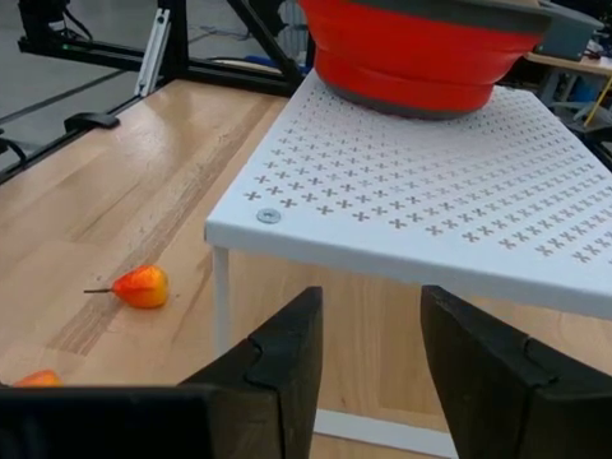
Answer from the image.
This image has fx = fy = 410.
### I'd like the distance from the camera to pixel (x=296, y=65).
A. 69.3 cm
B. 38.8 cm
A. 69.3 cm

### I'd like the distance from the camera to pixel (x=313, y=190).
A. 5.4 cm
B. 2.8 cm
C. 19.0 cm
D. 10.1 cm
C. 19.0 cm

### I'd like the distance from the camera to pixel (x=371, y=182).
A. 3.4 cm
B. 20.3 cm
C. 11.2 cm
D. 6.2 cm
B. 20.3 cm

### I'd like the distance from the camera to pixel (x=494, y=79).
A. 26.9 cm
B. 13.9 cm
A. 26.9 cm

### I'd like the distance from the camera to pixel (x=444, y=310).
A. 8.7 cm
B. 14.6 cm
A. 8.7 cm

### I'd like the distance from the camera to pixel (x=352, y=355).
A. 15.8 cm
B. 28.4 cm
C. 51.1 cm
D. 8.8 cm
B. 28.4 cm

